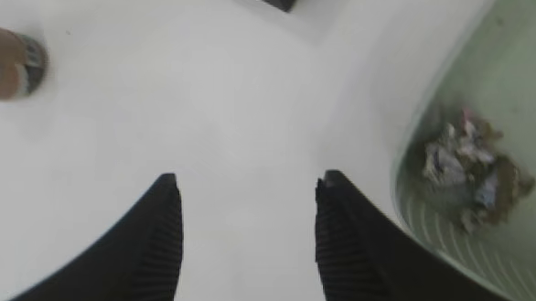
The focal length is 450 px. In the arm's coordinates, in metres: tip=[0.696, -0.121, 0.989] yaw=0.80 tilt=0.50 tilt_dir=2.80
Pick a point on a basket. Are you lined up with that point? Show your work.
Basket: at (467, 116)
Going straight down, the gripper lands at: (303, 133)
Offset right in the image ≈ 0.101 m
Offset up in the image ≈ 0.013 m
Image right, in the arm's axes = (cos(yaw), sin(yaw)) = (cos(0.80), sin(0.80)) = (0.697, 0.717)
Image up, in the arm's axes = (-sin(yaw), cos(yaw)) = (-0.717, 0.697)
Move = offset right × image right + offset up × image up = 0.101 × (0.697, 0.717) + 0.013 × (-0.717, 0.697) = (0.061, 0.081) m
Target = tip + move = (0.696, -0.121) + (0.061, 0.081) = (0.757, -0.040) m
Length of the move = √(0.061² + 0.081²) = 0.101 m
Lined up (within 0.02 m)? 0.101 ≥ 0.02, so no
